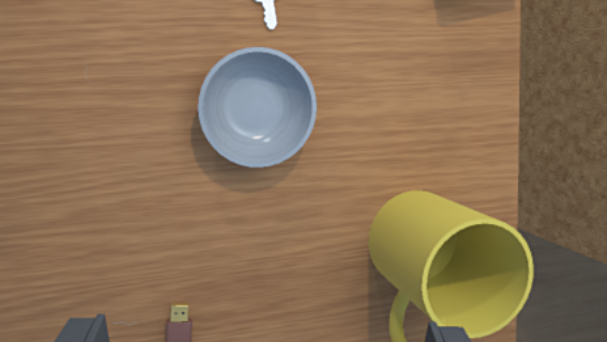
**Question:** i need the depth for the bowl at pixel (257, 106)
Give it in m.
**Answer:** 0.33 metres

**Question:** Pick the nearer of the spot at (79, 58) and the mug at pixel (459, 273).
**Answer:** The spot at (79, 58)

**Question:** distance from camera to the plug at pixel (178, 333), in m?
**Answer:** 0.34 metres

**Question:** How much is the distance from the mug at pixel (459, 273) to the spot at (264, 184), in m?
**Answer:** 0.16 metres

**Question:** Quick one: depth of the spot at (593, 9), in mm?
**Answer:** 689 millimetres

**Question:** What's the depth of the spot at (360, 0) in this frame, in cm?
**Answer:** 34 centimetres

